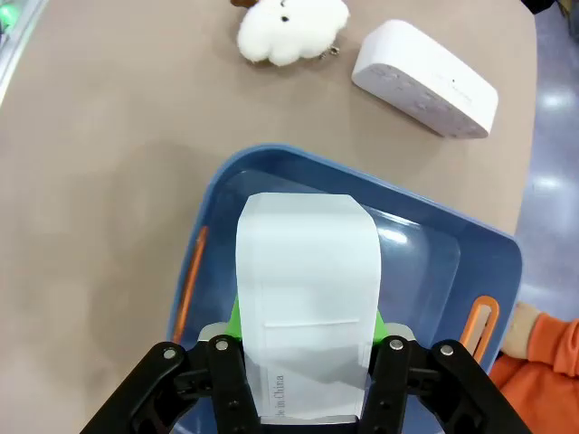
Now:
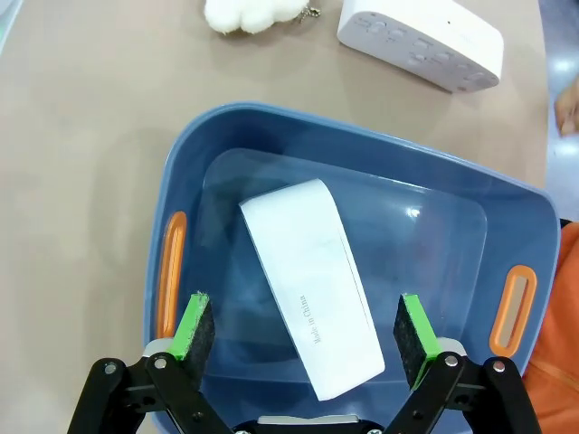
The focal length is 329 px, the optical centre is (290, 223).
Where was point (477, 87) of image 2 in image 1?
[467, 136]
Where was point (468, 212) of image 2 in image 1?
[444, 245]
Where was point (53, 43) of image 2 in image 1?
[85, 40]
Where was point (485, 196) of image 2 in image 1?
[461, 233]
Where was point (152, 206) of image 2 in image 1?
[168, 212]
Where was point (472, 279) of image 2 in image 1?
[441, 303]
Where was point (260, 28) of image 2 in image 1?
[285, 62]
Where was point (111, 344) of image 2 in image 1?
[114, 333]
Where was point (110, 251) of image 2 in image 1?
[124, 248]
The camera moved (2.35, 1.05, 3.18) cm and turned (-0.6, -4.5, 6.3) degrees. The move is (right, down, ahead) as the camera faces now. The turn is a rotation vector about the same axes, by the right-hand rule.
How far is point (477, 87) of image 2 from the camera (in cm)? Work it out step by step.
Match in image 1: (467, 136)
Lens distortion: too large to triangulate
Depth by eye ≈ 23.5 cm
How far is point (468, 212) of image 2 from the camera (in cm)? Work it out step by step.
Match in image 1: (444, 245)
Lens distortion: too large to triangulate
Depth by eye ≈ 26.9 cm
